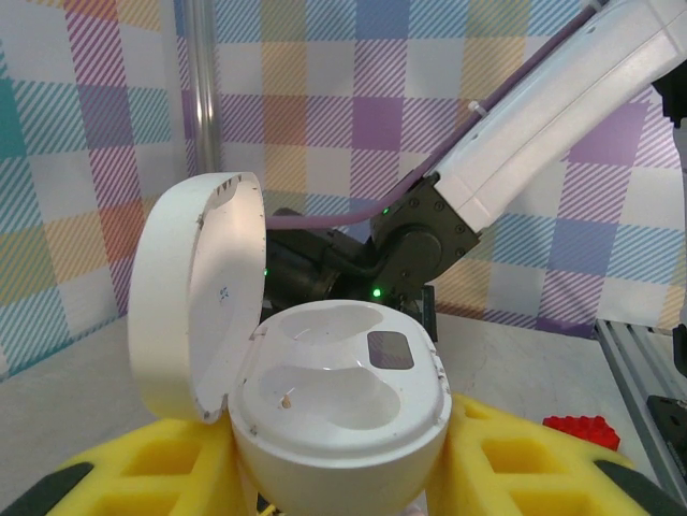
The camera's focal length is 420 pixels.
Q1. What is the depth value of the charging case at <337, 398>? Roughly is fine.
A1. 71 mm

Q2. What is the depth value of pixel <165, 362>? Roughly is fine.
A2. 60 mm

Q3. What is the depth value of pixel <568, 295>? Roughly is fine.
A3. 702 mm

